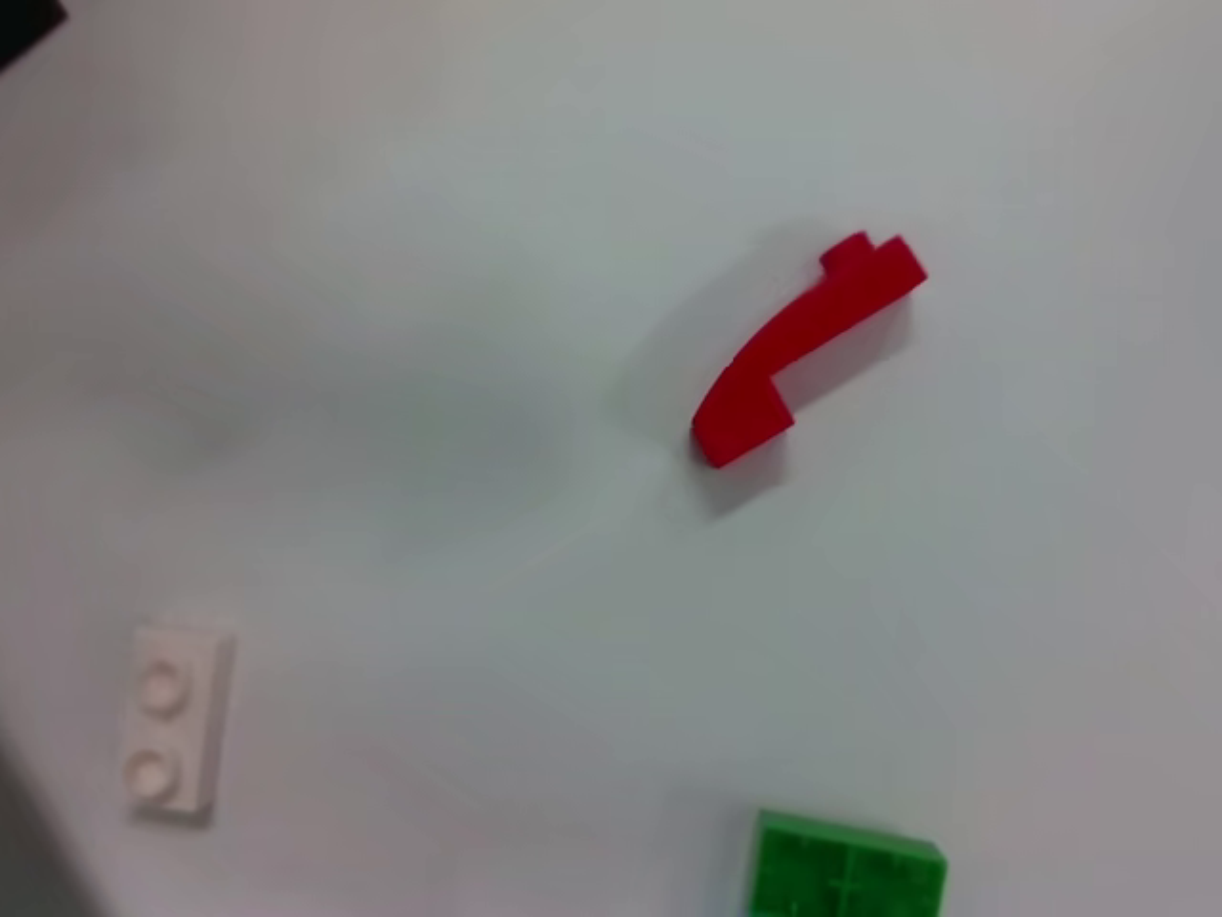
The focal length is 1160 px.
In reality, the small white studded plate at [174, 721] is 0.017 m wide.
